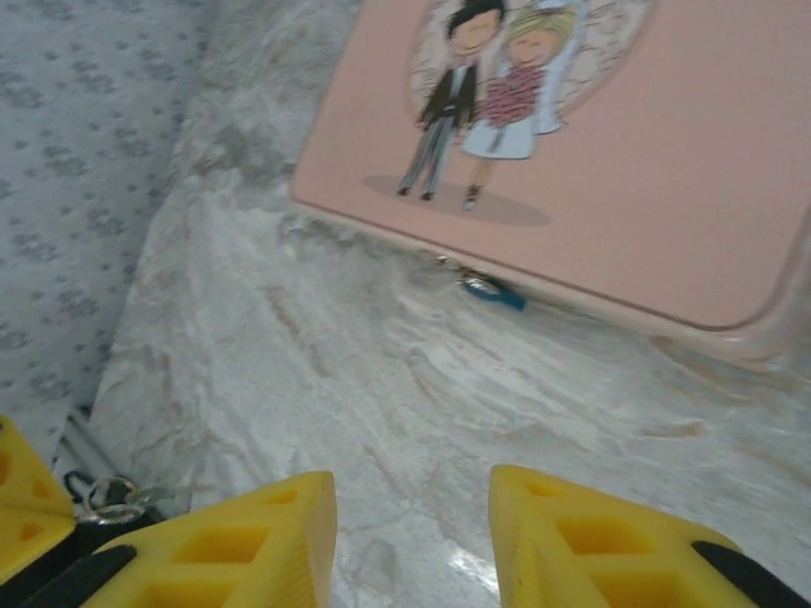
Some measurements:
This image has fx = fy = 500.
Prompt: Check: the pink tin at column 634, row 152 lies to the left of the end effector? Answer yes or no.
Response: no

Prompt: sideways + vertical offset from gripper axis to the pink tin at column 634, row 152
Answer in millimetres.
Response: right 72 millimetres; up 49 millimetres

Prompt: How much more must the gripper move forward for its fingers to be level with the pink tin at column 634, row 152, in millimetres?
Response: 94 millimetres

